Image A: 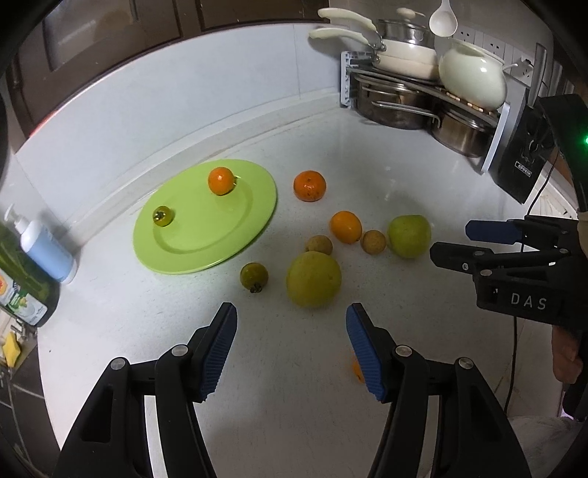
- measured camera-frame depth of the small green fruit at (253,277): 21.6 cm.
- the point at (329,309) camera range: 21.2 cm.
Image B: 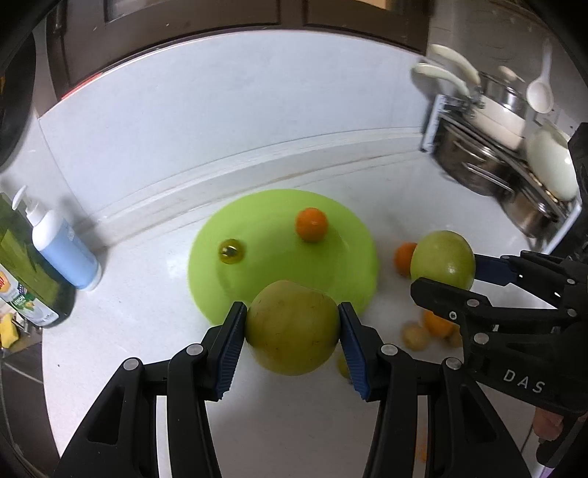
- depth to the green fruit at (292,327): 9.3 cm.
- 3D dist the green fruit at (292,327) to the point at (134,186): 31.3 cm.
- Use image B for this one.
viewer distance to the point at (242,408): 16.8 cm.
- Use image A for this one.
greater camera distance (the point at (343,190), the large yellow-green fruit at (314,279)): The point at (343,190).
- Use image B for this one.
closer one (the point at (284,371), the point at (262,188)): The point at (284,371).
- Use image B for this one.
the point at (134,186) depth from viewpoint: 26.4 cm.
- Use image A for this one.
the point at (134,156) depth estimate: 31.2 cm.
